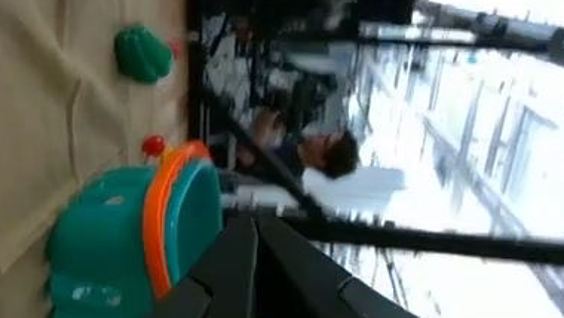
Estimate how much forward motion is left before the fingertips draw level with the red cherry seen at (153, 143). Answer in centimetres. Digits only.

40.6

How much left-right adjustment before the fingers are lined up with the red cherry seen at (153, 143) in centimetres? Digits only. Count left as positive.

8.3

